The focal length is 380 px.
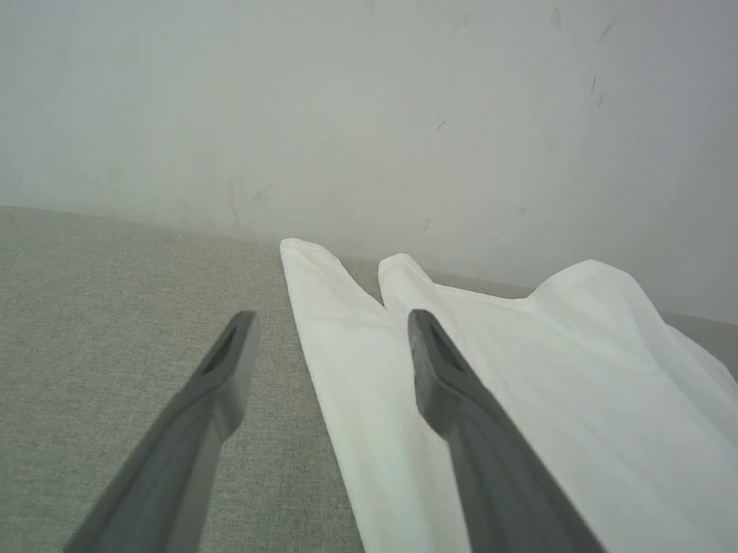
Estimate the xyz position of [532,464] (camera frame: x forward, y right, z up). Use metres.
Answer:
(0.063, 0.027, -0.032)

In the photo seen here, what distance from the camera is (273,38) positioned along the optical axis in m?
0.414

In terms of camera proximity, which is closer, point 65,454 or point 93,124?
point 65,454

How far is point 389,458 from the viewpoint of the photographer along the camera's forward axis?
0.638ft

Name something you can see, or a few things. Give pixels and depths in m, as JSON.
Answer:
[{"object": "pale wall", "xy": [350, 114], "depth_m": 0.460}, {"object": "garment", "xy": [549, 400], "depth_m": 0.266}]

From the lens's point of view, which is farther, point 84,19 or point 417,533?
point 84,19

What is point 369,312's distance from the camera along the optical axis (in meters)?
0.295

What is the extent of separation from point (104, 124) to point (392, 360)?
1.487 feet

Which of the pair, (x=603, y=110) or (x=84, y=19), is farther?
(x=603, y=110)

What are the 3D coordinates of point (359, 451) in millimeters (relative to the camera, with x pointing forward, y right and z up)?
(193, -5, -91)

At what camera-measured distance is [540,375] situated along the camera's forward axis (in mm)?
287

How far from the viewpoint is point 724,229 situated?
0.585 meters

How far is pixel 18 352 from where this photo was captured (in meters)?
0.196

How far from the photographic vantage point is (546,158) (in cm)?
50.8

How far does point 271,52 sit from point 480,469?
0.472 metres

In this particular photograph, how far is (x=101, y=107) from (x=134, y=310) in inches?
12.95

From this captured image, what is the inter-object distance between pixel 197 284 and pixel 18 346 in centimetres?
11.6

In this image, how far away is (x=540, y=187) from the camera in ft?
1.733
